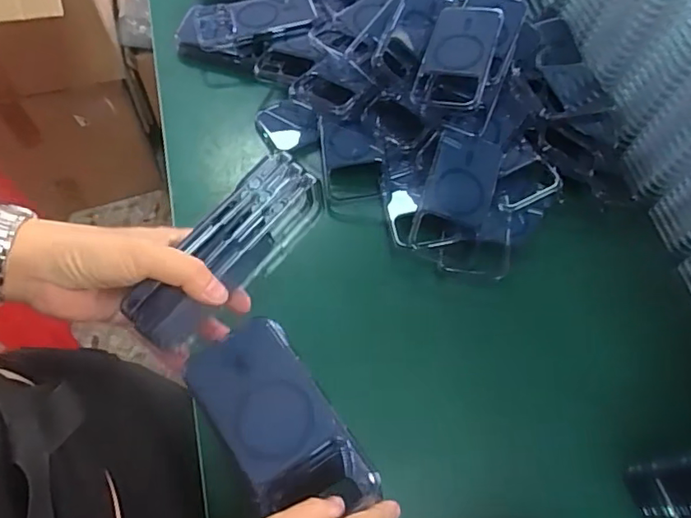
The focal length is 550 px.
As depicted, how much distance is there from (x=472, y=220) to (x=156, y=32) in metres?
0.82

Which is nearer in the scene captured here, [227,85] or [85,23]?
[227,85]

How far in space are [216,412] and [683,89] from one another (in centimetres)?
59.3

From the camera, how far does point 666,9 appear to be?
603 mm

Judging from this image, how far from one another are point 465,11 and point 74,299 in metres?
0.53

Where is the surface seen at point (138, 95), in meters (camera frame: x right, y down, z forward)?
(-0.453, -0.357, 1.205)

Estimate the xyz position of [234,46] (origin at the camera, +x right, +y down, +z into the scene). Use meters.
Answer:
(-0.139, -0.268, 0.694)

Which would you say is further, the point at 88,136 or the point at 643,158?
the point at 88,136

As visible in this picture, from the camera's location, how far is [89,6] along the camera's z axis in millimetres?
954

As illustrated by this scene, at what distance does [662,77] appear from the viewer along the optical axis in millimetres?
625

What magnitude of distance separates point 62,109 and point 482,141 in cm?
100.4

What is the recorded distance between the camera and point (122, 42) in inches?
44.30

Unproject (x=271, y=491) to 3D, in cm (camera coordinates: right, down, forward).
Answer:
(-4.7, 14.9, 35.4)

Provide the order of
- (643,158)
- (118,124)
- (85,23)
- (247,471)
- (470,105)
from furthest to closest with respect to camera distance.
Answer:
1. (118,124)
2. (85,23)
3. (643,158)
4. (470,105)
5. (247,471)

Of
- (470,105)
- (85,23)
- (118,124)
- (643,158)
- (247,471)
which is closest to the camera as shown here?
(247,471)

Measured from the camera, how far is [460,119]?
1.995 ft

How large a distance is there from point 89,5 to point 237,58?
0.43 metres

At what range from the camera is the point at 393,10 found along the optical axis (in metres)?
0.64

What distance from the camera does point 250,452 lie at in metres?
0.36

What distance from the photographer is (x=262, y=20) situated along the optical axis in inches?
27.44

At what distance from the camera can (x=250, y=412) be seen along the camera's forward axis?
0.38 metres

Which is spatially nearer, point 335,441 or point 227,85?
point 335,441

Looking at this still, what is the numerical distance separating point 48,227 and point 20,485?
0.485 feet
